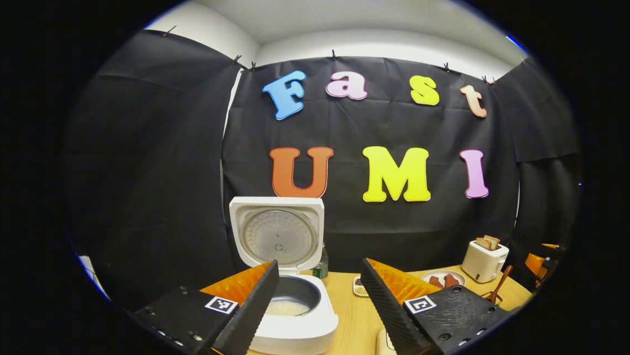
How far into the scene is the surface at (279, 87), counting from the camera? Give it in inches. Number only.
34.6

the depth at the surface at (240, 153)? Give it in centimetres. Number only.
85.5

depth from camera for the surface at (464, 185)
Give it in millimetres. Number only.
621

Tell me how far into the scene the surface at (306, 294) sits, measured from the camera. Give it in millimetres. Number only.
370

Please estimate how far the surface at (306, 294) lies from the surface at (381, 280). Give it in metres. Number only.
0.391

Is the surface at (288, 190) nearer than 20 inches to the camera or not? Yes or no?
No

